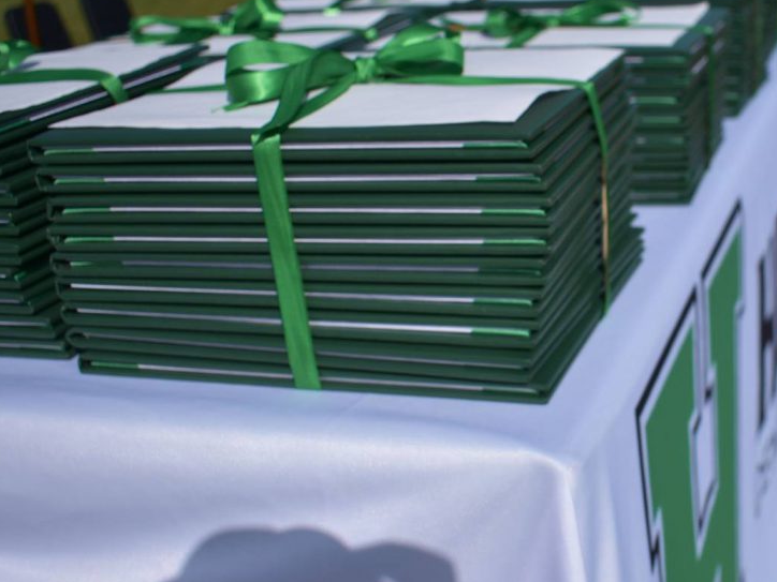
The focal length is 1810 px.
**What is the longest dimension of the stack of green diploma cover at pixel (372, 230)? (Unit: centimetres)**
About 30.0 centimeters.

**What's the camera's distance to the stack of green diploma cover at pixel (372, 230)? (Unit: centimetres)**
About 93.2 centimeters.

